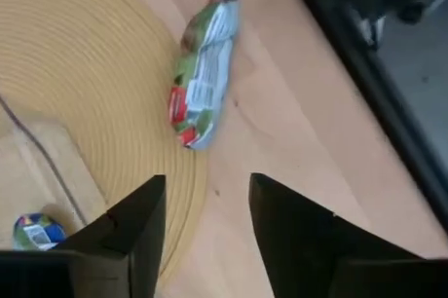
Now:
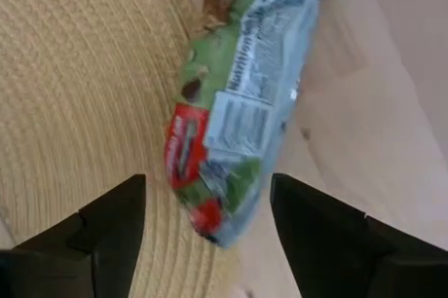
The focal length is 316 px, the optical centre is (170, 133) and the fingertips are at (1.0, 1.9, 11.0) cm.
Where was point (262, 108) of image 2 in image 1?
[210, 87]
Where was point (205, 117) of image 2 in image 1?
[185, 91]
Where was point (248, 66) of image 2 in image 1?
[202, 69]
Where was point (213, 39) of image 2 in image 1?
[186, 59]
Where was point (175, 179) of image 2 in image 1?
[173, 120]
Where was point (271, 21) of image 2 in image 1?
[211, 50]
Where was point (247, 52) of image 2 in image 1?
[201, 63]
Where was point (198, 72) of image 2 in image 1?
[180, 72]
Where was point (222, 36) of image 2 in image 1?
[190, 57]
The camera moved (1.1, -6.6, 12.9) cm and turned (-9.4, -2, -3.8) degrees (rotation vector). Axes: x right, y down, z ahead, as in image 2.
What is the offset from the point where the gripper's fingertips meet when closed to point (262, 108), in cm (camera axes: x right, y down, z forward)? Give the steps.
In image 1: (210, 87)
Lens distortion: small
Without the rotation = (210, 87) rotated by (9.4, 2, 3.8) degrees = (228, 35)
Shift in y = 35 - 108 = -73 px
Pixels from centre = 35 - 133 = -98 px
Depth = (focal length * move down - pixels from centre * move ahead) / shift = (316 * (-6.6) - (-98) * 12.9) / (-73) = (-2085.6 - (-1264.2)) / (-73) = -821.4 / (-73) = 11.3 cm
Right of the camera = (x - centre x) * depth / focal length = (262 - 170) * 11.3 / 316 = 3.3 cm
Down from the camera = (y - centre y) * depth / focal length = (108 - 133) * 11.3 / 316 = -0.9 cm
From the fingertips = (right, down, depth) - fingertips = (3.3, -0.9, 11.3) - (1.0, 1.9, 11.0) = (2.3, -2.8, 0.3) cm
Between the fingers? no
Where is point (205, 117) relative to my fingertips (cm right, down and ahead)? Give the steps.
In image 1: (185, 91)
Lens distortion: small
Without the rotation = (185, 91) rotated by (9.4, 2, 3.8) degrees = (201, 38)
Shift in y = 38 - 117 = -79 px
Pixels from centre = 38 - 133 = -95 px
Depth = (focal length * move down - pixels from centre * move ahead) / shift = (316 * (-6.6) - (-95) * 12.9) / (-79) = (-2085.6 - (-1225.5)) / (-79) = -860.1 / (-79) = 10.9 cm
Right of the camera = (x - centre x) * depth / focal length = (205 - 170) * 10.9 / 316 = 1.2 cm
Down from the camera = (y - centre y) * depth / focal length = (117 - 133) * 10.9 / 316 = -0.6 cm
From the fingertips = (right, down, depth) - fingertips = (1.2, -0.6, 10.9) - (1.0, 1.9, 11.0) = (0.2, -2.5, -0.1) cm
Between the fingers? no
